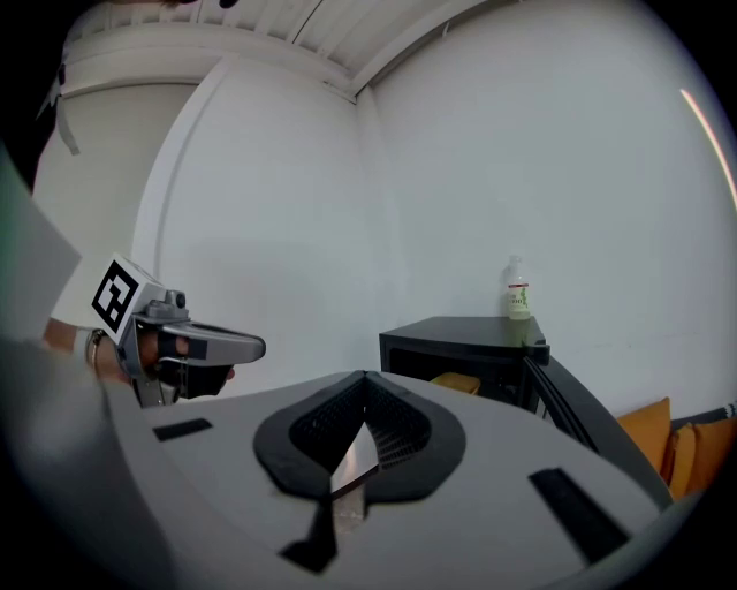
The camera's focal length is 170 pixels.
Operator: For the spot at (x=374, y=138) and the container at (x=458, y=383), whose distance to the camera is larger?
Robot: spot at (x=374, y=138)
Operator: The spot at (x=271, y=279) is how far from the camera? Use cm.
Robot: 60.8
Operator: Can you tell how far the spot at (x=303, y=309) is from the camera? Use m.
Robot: 0.684
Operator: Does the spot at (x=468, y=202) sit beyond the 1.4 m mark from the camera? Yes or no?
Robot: no
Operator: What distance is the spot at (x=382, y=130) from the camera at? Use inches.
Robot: 34.1
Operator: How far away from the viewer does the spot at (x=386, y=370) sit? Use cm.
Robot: 46.0
